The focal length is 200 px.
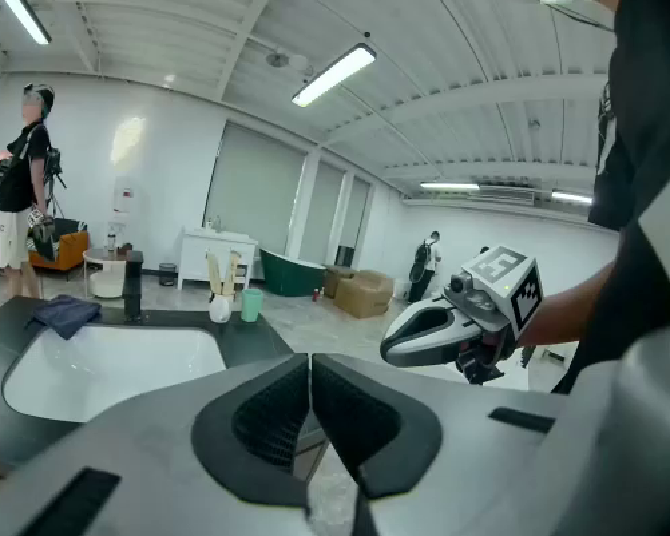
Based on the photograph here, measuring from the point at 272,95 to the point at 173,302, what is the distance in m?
2.977

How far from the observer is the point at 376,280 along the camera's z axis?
3211 mm

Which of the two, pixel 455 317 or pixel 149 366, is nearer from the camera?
pixel 455 317

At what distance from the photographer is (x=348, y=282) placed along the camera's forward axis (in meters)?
3.129

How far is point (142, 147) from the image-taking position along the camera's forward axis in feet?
5.354

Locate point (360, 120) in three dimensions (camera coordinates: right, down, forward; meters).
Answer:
(0.438, -2.160, 2.581)

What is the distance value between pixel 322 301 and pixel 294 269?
736 mm

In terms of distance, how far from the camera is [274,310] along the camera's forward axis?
7.931 ft

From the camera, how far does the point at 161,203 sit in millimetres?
2018

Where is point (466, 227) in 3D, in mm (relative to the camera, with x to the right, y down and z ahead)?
(2795, -807, 3958)

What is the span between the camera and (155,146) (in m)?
1.748

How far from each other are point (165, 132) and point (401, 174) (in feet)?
13.873

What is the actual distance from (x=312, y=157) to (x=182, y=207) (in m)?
2.388

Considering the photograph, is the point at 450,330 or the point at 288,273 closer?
the point at 450,330

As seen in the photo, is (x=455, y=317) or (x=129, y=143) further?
(x=129, y=143)

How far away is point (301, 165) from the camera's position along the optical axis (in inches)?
132.42

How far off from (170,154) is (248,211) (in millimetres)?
1450

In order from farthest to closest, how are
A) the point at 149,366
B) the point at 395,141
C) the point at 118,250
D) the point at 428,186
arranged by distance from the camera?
the point at 428,186 → the point at 395,141 → the point at 118,250 → the point at 149,366

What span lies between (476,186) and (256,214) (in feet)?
13.219

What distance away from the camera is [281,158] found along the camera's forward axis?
3090 millimetres

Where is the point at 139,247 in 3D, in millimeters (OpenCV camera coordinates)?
(-2589, -237, 1948)

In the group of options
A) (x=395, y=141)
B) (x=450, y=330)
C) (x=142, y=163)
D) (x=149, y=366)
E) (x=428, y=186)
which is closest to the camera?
(x=450, y=330)

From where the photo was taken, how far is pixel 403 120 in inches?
83.35
